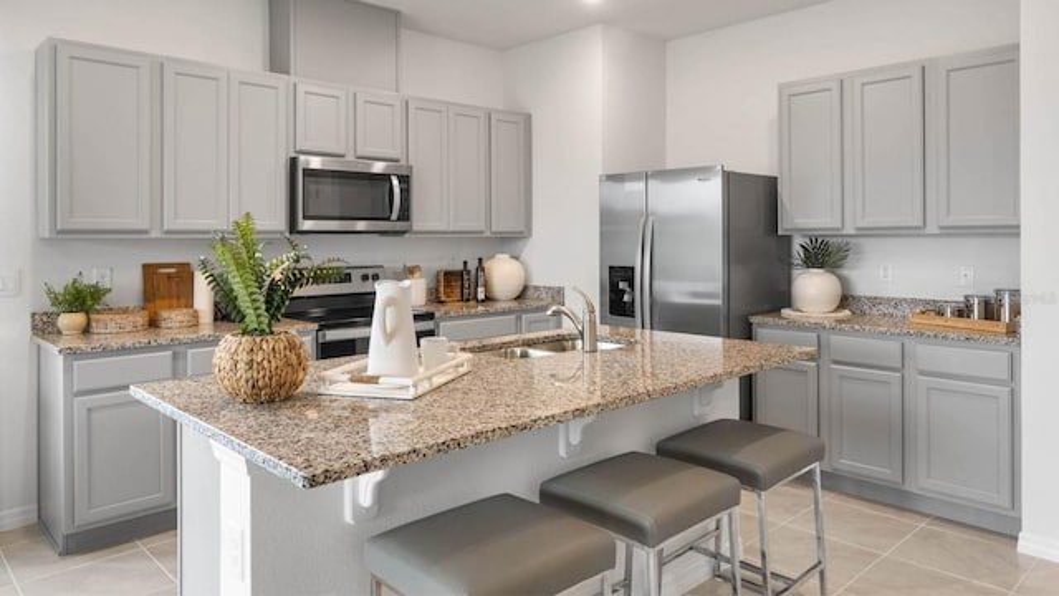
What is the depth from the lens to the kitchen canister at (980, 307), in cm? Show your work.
Edges: (964, 306), (997, 306)
Actual size across the line of sight ~ 15.8 cm
Size in the image = 997 - 964 = 33 px
Focal length ~ 750 px
Distance = focal length * actual size / size in the image = 750 * 15.8 / 33 = 359.1 cm
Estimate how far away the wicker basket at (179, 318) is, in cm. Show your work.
Edges: (155, 319), (198, 317)
Actual size across the line of sight ~ 20.9 cm
Size in the image = sqrt((198 - 155)**2 + (319 - 317)**2) = 43 px
Distance = focal length * actual size / size in the image = 750 * 20.9 / 43 = 364.5 cm
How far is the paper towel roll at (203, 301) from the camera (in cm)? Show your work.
Edges: (200, 271), (202, 325)
Actual size across the line of sight ~ 27.7 cm
Size in the image = sqrt((202 - 200)**2 + (325 - 271)**2) = 54 px
Distance = focal length * actual size / size in the image = 750 * 27.7 / 54 = 384.7 cm
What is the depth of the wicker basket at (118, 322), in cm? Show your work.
Edges: (88, 321), (148, 320)
Actual size across the line of sight ~ 27.7 cm
Size in the image = sqrt((148 - 88)**2 + (321 - 320)**2) = 60 px
Distance = focal length * actual size / size in the image = 750 * 27.7 / 60 = 346.2 cm
